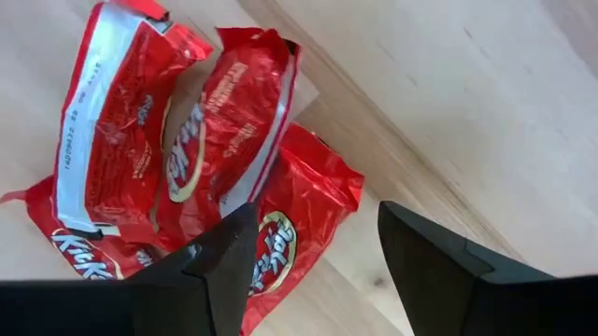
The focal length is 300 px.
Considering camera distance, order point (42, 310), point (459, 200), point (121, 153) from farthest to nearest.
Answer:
point (459, 200) > point (121, 153) > point (42, 310)

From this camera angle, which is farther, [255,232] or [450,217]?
[450,217]

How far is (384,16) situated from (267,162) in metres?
0.062

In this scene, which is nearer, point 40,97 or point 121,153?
point 121,153

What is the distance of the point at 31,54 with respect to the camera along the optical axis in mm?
113

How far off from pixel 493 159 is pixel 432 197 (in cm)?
2.5

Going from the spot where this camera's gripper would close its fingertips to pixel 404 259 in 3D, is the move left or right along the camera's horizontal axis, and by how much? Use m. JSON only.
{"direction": "right", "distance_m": 0.020}

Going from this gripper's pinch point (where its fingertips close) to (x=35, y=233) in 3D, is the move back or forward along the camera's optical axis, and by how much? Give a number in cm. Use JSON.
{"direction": "forward", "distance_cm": 2.7}

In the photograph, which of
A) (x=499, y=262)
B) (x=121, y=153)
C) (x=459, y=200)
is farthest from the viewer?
(x=459, y=200)

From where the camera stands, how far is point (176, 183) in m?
0.096

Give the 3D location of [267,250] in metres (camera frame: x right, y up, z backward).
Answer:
(-0.010, -0.029, -0.105)

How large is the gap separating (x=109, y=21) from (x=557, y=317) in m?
0.114

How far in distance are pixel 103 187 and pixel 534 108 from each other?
146 millimetres

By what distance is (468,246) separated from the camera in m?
0.072

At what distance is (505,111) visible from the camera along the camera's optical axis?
0.342 feet

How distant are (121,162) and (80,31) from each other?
2.18 inches

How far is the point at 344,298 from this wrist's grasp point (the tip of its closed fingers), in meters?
0.045

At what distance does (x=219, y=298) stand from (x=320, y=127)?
0.068 metres

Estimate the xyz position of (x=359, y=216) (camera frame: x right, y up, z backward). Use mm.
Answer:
(24, -20, -120)

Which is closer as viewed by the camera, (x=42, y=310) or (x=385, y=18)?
(x=42, y=310)

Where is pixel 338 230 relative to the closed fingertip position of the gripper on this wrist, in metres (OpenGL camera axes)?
(0.006, -0.007, -0.013)

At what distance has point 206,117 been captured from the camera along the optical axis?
0.087 metres

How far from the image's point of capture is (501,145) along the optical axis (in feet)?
0.352

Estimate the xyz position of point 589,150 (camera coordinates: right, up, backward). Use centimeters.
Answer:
(10.2, 0.5, -10.5)

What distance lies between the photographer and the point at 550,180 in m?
0.109

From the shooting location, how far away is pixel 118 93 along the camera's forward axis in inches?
3.37

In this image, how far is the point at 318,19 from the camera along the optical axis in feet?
0.333
